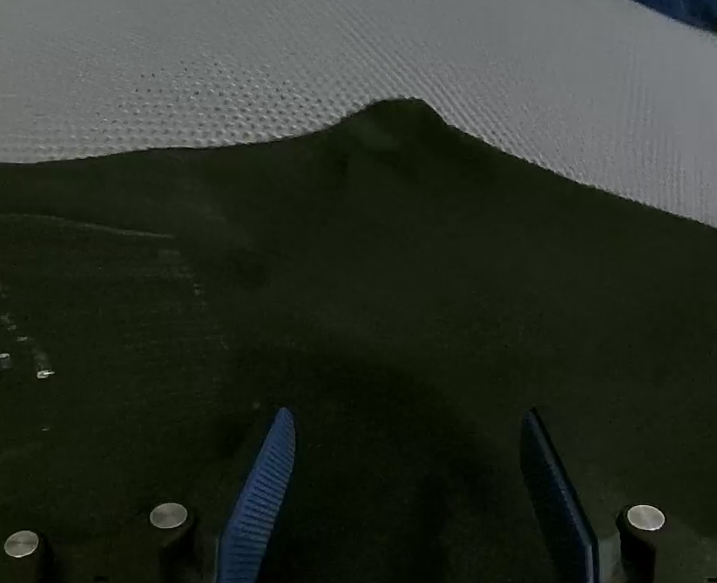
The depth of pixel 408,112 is 21 centimetres.
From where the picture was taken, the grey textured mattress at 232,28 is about 25 centimetres away.
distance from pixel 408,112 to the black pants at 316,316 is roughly 10 centimetres
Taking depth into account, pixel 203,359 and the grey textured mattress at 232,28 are 18 centimetres apart.
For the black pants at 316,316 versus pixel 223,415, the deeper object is the black pants at 316,316.
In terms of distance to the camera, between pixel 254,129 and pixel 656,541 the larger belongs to pixel 254,129.
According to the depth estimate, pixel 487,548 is 14 centimetres from the camera.
